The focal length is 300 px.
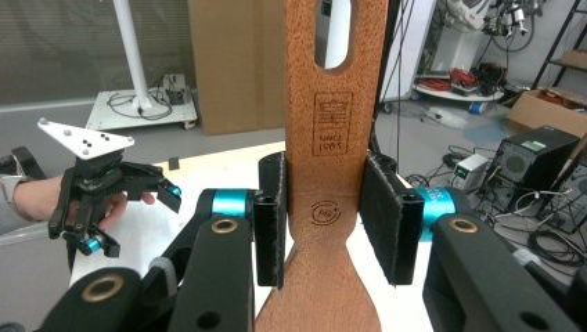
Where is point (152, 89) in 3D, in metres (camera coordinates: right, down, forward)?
(-1.063, -0.577, 2.270)

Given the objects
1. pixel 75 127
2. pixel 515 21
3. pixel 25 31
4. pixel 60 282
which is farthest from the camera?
pixel 515 21

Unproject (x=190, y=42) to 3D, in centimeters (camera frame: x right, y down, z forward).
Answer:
(-78.2, -93.7, 227.8)

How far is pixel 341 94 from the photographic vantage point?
8.5 centimetres

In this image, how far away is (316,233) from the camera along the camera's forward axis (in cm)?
10.2

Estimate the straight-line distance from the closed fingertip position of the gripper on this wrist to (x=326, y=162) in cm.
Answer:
2.1

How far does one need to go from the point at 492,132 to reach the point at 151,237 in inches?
103.31

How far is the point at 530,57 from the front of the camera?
2.790 metres

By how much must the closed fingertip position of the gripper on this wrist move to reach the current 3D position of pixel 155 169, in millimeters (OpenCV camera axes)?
(-199, -1, 303)

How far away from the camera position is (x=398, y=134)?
2181mm

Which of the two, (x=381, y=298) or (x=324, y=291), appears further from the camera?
(x=381, y=298)

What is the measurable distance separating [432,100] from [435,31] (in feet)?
2.115

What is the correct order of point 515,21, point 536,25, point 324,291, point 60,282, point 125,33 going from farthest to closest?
point 536,25 → point 515,21 → point 125,33 → point 60,282 → point 324,291

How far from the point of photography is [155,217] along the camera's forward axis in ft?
1.599

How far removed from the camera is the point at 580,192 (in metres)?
1.333

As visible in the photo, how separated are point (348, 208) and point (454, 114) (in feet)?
9.387

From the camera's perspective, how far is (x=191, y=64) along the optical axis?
2368mm

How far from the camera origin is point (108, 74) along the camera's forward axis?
2252 mm

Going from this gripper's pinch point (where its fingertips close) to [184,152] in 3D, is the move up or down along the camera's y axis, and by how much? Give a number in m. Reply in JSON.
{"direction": "up", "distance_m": 0.080}

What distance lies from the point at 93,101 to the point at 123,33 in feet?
2.730

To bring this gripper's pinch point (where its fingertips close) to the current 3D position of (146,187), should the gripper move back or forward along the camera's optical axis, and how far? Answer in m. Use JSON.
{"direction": "forward", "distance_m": 0.292}

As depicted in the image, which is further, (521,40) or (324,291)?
(521,40)

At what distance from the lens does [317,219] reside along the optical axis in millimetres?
99

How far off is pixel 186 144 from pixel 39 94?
4.201 ft

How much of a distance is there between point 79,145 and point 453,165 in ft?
6.458

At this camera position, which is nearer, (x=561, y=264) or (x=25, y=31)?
(x=561, y=264)

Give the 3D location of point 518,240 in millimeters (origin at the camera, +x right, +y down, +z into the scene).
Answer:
(1069, 355, 1418)
